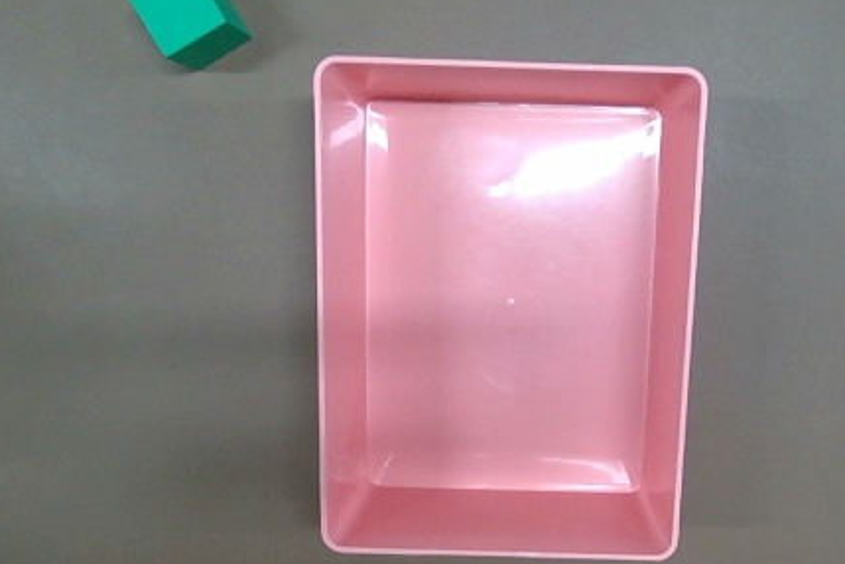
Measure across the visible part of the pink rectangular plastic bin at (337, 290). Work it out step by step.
True span: about 24.9 cm
Edges: (318, 304), (692, 313)
Span in pixels = sqrt((692 - 318)^2 + (313 - 304)^2) = 374 px
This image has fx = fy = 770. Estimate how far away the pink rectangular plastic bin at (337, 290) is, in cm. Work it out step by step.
Depth = focal length * true span / span in pixels = 770 * 24.9 / 374 = 51.3 cm
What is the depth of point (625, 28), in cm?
54.8
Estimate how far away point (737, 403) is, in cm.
59.8
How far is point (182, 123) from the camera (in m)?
0.560
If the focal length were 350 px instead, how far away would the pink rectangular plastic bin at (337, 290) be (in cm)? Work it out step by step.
Depth = focal length * true span / span in pixels = 350 * 24.9 / 374 = 23.3 cm
